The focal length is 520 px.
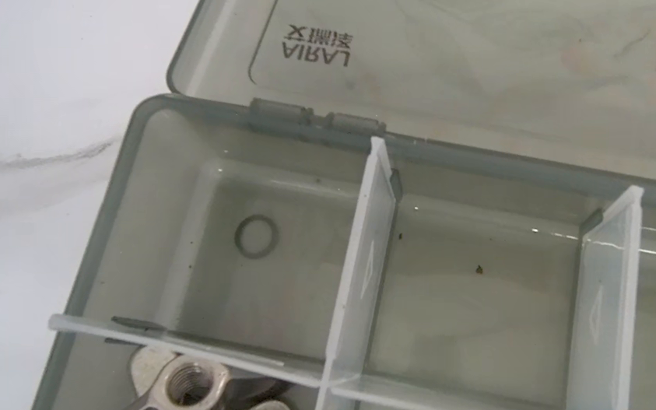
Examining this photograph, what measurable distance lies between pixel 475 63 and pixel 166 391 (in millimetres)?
152

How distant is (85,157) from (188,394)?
107mm

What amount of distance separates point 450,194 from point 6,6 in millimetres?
206

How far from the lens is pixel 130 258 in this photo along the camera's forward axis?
0.587 feet

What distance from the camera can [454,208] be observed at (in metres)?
0.189

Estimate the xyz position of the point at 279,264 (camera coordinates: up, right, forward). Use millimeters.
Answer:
(-21, -15, 201)

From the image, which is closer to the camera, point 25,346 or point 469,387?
point 469,387

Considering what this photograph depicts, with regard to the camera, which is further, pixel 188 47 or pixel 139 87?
pixel 139 87

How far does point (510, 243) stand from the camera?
7.24 inches

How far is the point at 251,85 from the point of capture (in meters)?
0.199

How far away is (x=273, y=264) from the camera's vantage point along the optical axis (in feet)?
0.663

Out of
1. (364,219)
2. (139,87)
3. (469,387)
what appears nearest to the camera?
(364,219)

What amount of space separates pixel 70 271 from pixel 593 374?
0.187m

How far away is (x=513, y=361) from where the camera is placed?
0.173 meters

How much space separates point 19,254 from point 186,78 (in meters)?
0.093

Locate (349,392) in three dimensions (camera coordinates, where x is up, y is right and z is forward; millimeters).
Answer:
(-43, 7, 130)

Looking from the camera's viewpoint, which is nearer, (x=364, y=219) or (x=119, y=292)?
(x=364, y=219)

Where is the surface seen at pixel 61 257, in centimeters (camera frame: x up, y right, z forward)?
(-1.8, -9.4, 22.3)

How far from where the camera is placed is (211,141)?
194 millimetres

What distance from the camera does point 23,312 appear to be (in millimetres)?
220

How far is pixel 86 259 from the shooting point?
0.164 meters

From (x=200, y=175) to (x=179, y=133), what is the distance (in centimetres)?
2.4

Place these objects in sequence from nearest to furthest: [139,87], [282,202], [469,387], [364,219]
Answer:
[364,219], [469,387], [282,202], [139,87]
